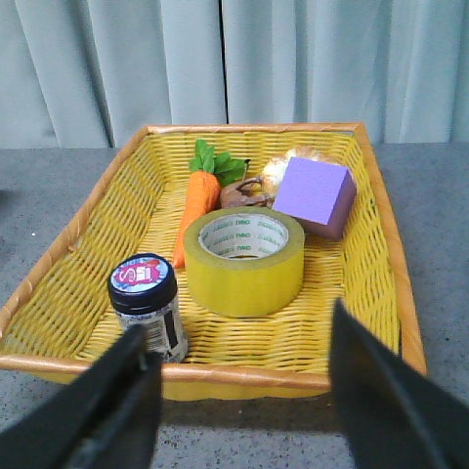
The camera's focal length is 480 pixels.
Operator: How much farther forward along the gripper's axis is the yellow basket at (56, 324) than the fingertips?
(A) 23 centimeters
(B) 14 centimeters
(C) 9 centimeters
(D) 6 centimeters
Robot: (A) 23 centimeters
Operator: How much farther forward along the gripper's axis is the purple block at (317, 192) than the fingertips?
(A) 16 centimeters
(B) 50 centimeters
(C) 34 centimeters
(D) 24 centimeters
Robot: (C) 34 centimeters
Operator: How much farther forward along the gripper's axis is the tape at (256, 266) than the fingertips?
(A) 103 centimeters
(B) 13 centimeters
(C) 26 centimeters
(D) 52 centimeters
Robot: (C) 26 centimeters
Operator: How much farther forward along the gripper's axis is the jar at (143, 282) than the fingertips?
(A) 10 centimeters
(B) 5 centimeters
(C) 20 centimeters
Robot: (C) 20 centimeters
Operator: Tell me the sideways distance I'd have to cover to line up with the yellow basket at (56, 324).
(A) left 14 centimeters
(B) right 14 centimeters
Robot: (A) left 14 centimeters
